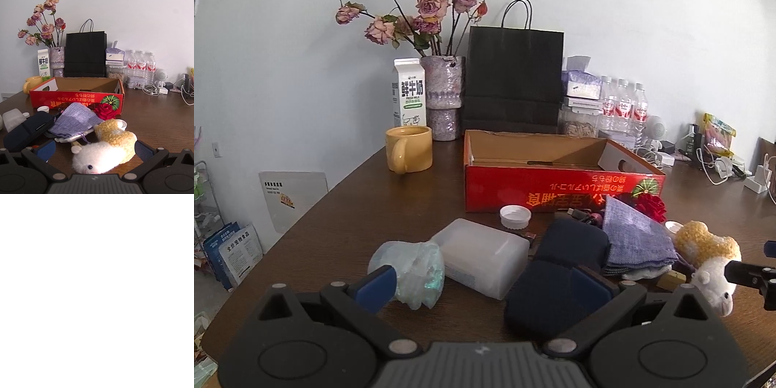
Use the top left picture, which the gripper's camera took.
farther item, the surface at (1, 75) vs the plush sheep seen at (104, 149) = The surface at (1, 75)
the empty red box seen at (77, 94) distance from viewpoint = 36.9 centimetres
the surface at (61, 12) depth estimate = 72.3 centimetres
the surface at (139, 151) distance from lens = 10.7 centimetres
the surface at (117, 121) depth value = 24.4 centimetres
